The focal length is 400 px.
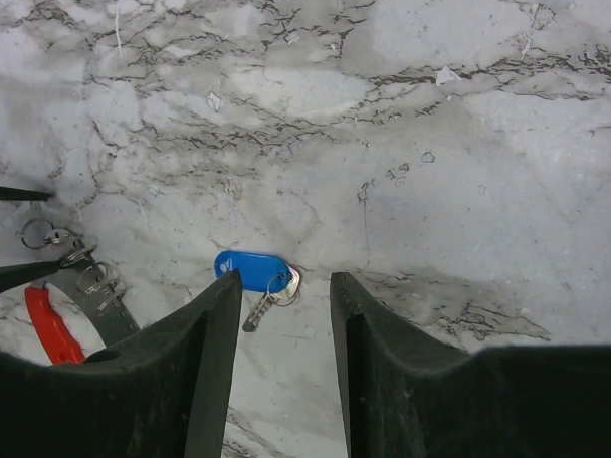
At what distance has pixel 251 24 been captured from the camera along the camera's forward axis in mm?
208

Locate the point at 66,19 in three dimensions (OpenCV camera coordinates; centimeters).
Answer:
(-15.2, -13.4, 24.9)

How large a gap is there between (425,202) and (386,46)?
0.077m

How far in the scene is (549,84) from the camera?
0.168 m

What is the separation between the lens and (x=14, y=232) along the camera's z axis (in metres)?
0.297

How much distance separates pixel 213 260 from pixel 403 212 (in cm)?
11.6

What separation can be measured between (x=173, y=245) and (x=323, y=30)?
152 millimetres

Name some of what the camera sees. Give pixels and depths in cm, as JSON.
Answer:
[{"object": "small silvery key", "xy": [259, 310], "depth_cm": 23.3}]

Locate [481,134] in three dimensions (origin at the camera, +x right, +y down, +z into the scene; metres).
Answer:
(0.080, -0.043, 0.179)

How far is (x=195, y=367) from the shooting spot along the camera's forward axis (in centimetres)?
8.0

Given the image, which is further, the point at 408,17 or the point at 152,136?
the point at 152,136

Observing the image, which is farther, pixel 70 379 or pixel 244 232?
pixel 244 232

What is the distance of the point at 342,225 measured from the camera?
208mm

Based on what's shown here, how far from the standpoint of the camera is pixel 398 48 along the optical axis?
0.609 ft

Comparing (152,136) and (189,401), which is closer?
(189,401)

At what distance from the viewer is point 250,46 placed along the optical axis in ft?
0.690

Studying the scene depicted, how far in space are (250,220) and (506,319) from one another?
0.464ft

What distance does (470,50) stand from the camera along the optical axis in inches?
6.91
